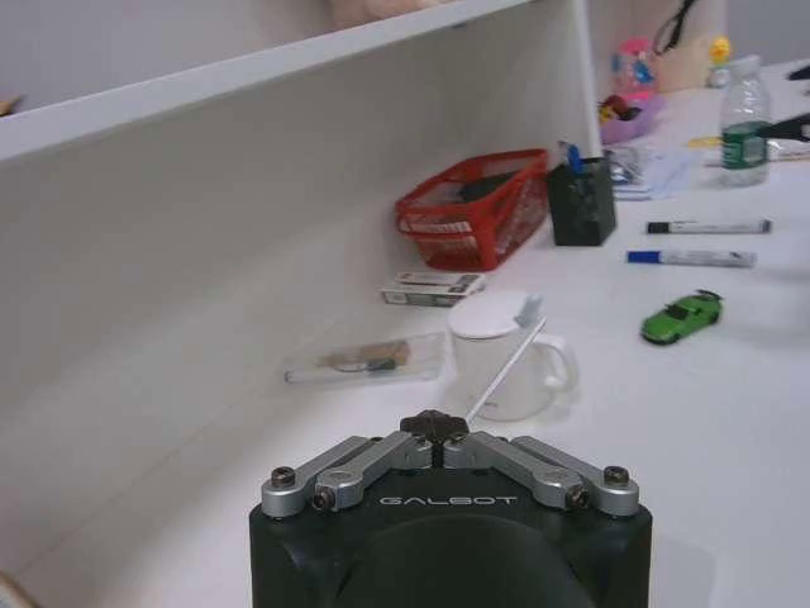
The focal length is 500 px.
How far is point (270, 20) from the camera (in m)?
0.603
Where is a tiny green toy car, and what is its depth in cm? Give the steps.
Location: (681, 317)
Edge pixels: (643, 338), (720, 299)
Size in the image = sqrt((720 - 643)**2 + (338 - 299)**2) = 86 px
Physical size ~ 8.5 cm
Distance = focal length * physical size / size in the image = 500 * 8.5 / 86 = 49.4 cm
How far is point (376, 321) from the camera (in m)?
0.712
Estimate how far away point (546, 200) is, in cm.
82.8
